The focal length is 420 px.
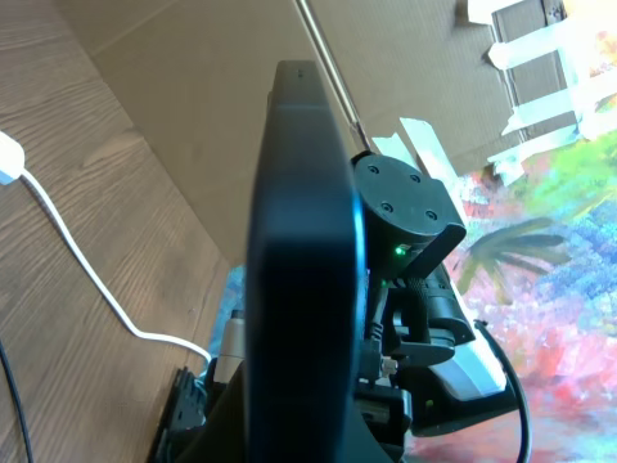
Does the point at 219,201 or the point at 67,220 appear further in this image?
the point at 219,201

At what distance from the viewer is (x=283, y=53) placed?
2.773 ft

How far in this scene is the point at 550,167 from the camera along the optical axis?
0.99 meters

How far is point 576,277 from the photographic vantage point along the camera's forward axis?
3.745 ft

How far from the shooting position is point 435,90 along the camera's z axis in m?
0.90

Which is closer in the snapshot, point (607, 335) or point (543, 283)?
point (543, 283)

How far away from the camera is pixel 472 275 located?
3.735 ft

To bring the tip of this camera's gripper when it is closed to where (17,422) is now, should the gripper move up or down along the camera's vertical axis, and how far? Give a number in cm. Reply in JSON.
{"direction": "down", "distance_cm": 17.4}

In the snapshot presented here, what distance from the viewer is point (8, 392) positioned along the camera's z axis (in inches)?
16.68

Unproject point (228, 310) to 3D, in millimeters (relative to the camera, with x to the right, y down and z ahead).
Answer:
(-190, 186, 971)

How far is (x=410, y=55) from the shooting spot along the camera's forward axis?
2.825 ft

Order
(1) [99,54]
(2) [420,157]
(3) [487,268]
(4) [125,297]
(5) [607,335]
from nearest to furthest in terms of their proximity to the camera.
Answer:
(4) [125,297] → (1) [99,54] → (2) [420,157] → (3) [487,268] → (5) [607,335]

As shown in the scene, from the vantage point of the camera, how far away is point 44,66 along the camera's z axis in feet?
2.25

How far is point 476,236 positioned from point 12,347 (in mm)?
984

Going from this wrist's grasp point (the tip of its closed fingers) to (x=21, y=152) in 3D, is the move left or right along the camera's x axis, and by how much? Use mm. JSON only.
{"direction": "left", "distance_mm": 383}

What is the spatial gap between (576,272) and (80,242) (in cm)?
116.1

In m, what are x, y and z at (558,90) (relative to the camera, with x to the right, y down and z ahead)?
(0.511, -0.290, 0.906)

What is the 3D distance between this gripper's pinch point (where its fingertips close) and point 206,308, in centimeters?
83.2

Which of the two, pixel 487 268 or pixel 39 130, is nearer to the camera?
pixel 39 130

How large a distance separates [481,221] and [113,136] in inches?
33.91

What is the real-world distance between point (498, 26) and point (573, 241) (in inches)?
22.22

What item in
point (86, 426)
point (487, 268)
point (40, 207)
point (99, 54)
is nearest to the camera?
point (86, 426)

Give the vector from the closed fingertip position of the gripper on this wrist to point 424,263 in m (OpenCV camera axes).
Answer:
(0.079, -0.015, 0.163)

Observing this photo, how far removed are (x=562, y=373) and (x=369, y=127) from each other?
3.196 ft

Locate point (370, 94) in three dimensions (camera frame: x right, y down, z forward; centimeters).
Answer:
(12.9, -28.8, 89.4)

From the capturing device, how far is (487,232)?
1.07 m

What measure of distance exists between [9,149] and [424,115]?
0.77m
